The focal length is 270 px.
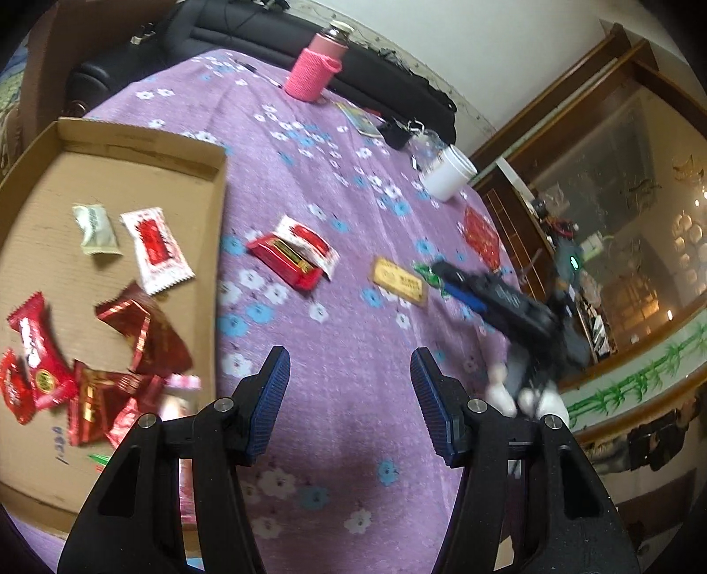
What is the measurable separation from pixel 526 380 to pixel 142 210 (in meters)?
0.361

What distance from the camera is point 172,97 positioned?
0.243 meters

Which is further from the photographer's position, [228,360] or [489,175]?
[489,175]

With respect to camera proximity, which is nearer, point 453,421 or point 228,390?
point 453,421

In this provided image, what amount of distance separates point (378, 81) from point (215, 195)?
56.75 inches

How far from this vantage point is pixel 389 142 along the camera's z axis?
55.6 cm

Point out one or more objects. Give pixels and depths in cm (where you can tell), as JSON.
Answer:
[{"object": "shallow cardboard tray", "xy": [146, 146], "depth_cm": 17.4}, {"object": "gold packet", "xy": [400, 282], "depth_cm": 31.3}, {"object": "green candy", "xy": [423, 270]}, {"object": "white jar", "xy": [449, 172], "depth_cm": 49.3}, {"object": "white-red wrapper", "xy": [309, 240], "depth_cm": 25.2}, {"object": "pink sleeved bottle", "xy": [316, 66], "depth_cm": 38.1}]

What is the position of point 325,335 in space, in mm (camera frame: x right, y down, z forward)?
(-21, 40, 231)

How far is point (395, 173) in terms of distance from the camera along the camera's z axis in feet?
1.572

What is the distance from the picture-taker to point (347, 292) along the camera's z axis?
27.0 cm

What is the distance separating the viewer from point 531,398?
0.603 feet

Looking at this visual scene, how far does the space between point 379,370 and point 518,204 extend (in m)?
1.339

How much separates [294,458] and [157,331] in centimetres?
12.4

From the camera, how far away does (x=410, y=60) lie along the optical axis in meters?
1.196

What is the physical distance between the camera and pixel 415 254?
0.380m

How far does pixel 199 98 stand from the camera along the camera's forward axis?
0.275 metres

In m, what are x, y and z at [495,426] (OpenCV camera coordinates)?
(0.042, 0.040, 0.064)

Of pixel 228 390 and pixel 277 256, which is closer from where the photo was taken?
pixel 228 390
